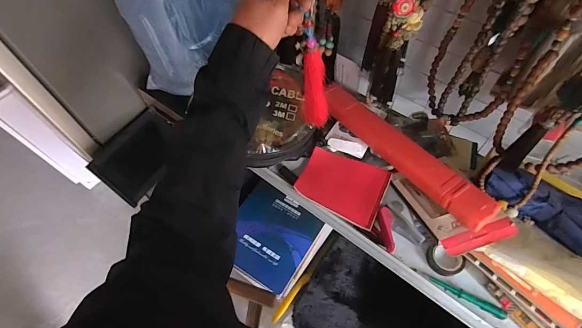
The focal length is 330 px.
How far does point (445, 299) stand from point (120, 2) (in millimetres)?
888

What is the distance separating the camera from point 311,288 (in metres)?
1.158

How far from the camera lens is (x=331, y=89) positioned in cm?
72.7

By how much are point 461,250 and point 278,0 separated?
0.459 meters

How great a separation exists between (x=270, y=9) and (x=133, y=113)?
2.960 feet

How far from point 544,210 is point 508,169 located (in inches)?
3.67

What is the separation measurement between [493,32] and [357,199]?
351 millimetres

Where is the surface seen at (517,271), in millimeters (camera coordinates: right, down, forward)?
(354, 168, 510)

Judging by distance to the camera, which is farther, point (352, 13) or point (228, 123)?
point (352, 13)

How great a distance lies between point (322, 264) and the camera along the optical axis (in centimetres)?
119.8

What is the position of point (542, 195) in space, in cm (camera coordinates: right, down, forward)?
(42.7, 5.3, 55.4)

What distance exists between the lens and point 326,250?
122.9cm

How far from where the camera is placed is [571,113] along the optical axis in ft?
1.481

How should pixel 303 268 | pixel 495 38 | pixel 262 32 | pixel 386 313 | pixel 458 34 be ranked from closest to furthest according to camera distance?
pixel 262 32 < pixel 495 38 < pixel 458 34 < pixel 386 313 < pixel 303 268

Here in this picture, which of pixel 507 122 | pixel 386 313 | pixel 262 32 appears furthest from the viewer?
pixel 386 313

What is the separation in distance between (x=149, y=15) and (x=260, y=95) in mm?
483

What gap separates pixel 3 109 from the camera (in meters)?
1.272

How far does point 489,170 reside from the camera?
1.888 ft

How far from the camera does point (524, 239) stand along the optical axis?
0.535m

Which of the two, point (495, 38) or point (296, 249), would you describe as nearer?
point (495, 38)

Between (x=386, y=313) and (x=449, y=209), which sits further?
(x=386, y=313)

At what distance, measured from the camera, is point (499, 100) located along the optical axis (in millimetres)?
528

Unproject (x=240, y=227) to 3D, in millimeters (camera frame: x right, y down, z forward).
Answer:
(-190, 238, 1218)
